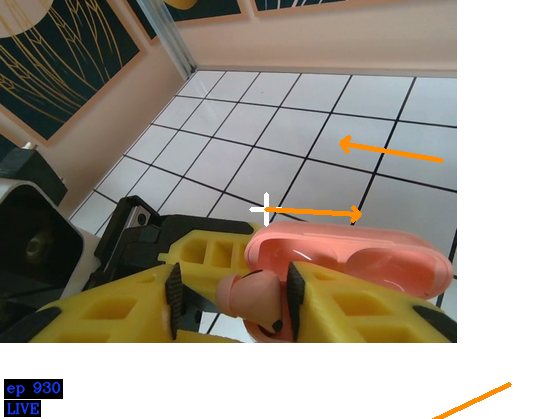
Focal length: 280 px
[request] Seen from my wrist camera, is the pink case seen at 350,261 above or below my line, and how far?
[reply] 0.010 m up
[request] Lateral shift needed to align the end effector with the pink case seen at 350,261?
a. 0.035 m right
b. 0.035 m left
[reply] a.
